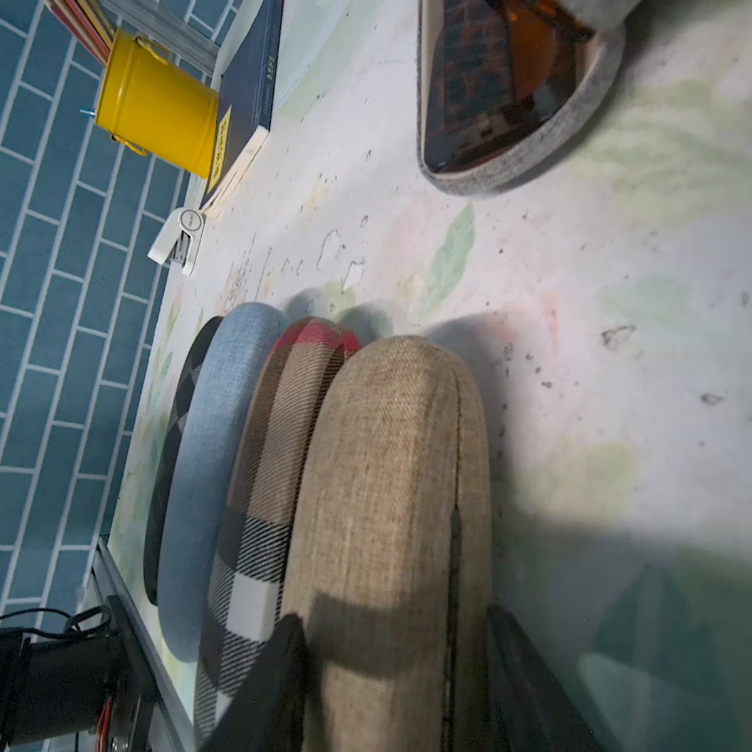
To get my fingers lined up with the tan case seen at <374, 487>, which way and how far do I move sideways in mm?
Answer:
Left 5 mm
How far should the end effector advance along its axis to be level with the tan case seen at <374, 487> in mm?
Answer:
Approx. 9 mm
In the gripper's camera frame: up or down to point at the tan case seen at <374, 487>?
Answer:
Up
